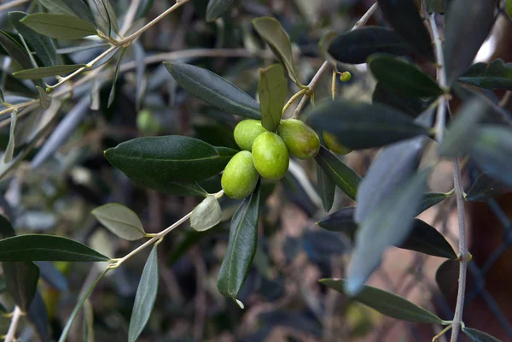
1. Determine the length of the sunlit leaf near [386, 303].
2.3 inches
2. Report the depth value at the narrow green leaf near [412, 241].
12.1 inches
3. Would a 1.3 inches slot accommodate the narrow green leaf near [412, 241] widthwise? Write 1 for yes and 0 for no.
1
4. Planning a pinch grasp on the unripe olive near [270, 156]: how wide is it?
0.6 inches
